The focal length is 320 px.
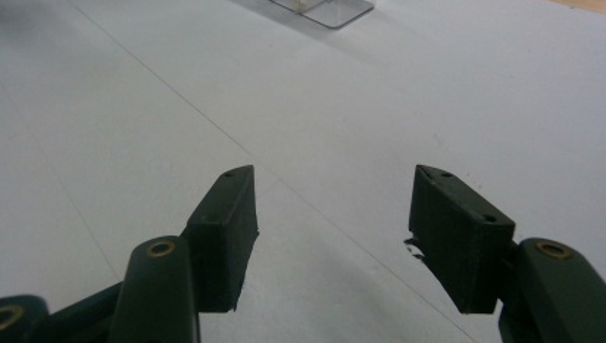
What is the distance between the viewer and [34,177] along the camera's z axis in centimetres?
19.4

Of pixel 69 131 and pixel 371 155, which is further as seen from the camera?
pixel 69 131

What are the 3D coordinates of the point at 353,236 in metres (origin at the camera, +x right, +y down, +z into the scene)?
(0.025, 0.032, 0.158)

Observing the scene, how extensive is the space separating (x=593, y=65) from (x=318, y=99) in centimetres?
19.9

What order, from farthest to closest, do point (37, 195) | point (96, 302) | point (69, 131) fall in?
point (69, 131) → point (37, 195) → point (96, 302)

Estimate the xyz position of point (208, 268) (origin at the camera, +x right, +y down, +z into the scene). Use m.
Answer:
(-0.022, 0.023, 0.074)

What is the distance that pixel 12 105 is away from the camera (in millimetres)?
239

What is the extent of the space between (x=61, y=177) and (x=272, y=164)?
0.129 m

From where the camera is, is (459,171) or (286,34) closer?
(459,171)

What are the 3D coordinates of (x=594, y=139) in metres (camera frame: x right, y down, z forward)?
(0.172, -0.019, 0.186)

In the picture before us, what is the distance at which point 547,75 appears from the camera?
223 mm

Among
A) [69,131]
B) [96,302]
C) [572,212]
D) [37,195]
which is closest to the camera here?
[96,302]

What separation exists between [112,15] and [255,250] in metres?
0.303

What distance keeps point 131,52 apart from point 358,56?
7.55 inches

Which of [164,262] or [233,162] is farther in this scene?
[233,162]

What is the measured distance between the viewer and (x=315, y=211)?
0.168 m

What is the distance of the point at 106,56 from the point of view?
0.891 ft

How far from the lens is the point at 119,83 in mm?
247

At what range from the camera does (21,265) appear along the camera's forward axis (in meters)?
0.160

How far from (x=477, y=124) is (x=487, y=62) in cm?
7.0

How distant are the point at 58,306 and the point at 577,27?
39.3 centimetres

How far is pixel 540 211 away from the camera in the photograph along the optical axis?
0.525ft

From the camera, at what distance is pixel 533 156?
0.594ft
